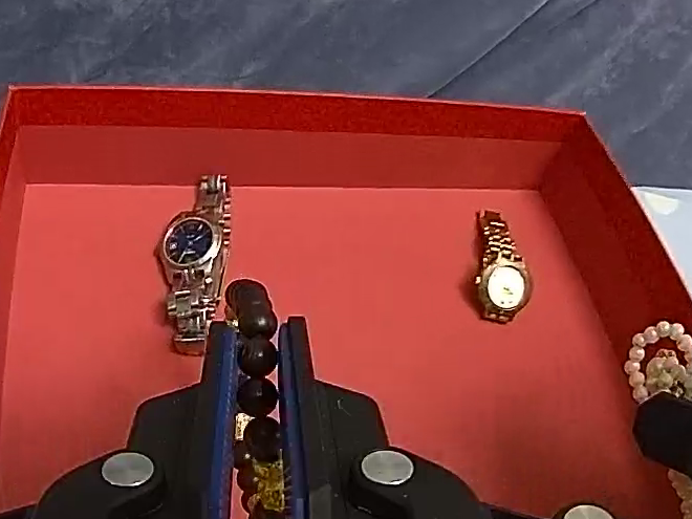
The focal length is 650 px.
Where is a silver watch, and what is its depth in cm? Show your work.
Position in the image: (192, 252)
Edge pixels: (157, 257), (223, 267)
Size in the image = √((223 − 157)² + (267 − 257)²) = 67 px
Physical size ≈ 2.4 cm
Depth = focal length × physical size / size in the image = 650 × 2.4 / 67 = 23.3 cm
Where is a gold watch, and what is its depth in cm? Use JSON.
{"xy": [500, 284], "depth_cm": 23.6}
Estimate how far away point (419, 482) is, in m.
0.074
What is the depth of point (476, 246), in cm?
26.4
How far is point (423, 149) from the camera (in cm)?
26.4
